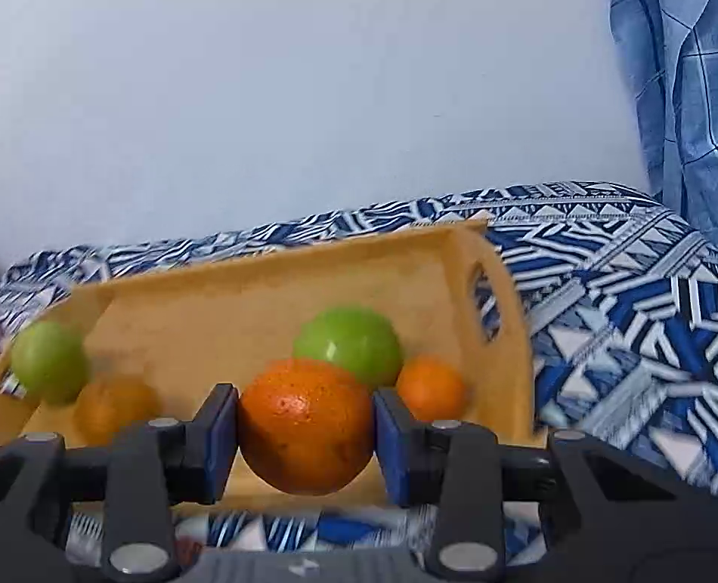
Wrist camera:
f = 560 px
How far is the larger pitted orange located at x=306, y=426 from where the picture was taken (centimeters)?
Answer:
Around 12.2 centimeters.
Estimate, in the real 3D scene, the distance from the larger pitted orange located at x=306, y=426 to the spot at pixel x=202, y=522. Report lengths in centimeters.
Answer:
Around 18.0 centimeters.
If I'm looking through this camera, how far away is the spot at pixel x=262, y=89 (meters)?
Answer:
Around 0.607 meters.
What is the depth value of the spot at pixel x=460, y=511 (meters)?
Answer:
Around 0.071 meters.
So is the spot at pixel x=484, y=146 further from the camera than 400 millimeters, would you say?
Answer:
Yes.
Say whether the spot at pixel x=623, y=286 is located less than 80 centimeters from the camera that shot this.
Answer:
Yes.
